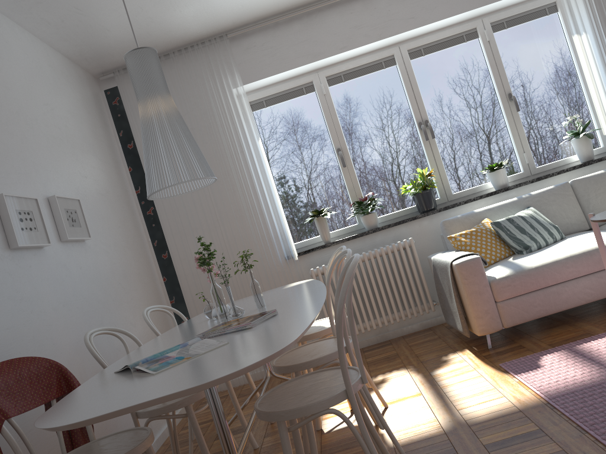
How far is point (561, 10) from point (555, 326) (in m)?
2.90

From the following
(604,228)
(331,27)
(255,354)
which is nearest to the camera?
(255,354)

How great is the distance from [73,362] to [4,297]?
0.58 meters

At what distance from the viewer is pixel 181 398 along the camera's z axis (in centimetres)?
235

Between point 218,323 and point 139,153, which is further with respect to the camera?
point 139,153

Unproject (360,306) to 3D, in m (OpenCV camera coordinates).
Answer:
(0.46, 0.57, 4.25)

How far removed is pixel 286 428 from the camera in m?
1.72

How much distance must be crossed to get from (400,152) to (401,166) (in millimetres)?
132

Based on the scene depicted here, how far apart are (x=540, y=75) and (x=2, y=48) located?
4.18 meters

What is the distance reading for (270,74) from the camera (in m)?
4.49

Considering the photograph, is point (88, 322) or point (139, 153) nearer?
point (88, 322)

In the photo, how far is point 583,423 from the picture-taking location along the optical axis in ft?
6.73

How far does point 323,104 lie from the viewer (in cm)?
469

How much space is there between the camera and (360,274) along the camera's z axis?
4465 mm

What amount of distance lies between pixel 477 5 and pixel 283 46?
5.49 feet

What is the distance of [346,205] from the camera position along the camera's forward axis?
15.5 ft

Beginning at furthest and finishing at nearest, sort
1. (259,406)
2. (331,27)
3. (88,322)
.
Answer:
(331,27), (88,322), (259,406)

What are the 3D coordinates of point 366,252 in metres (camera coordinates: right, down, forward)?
(0.54, 0.14, 4.46)

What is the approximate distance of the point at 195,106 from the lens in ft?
14.5

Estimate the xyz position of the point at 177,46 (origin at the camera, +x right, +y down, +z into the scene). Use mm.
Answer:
(-1064, -1603, 4441)

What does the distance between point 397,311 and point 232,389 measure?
1.80 metres

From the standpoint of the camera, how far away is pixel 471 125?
4.67 metres

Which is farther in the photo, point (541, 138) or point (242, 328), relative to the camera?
point (541, 138)
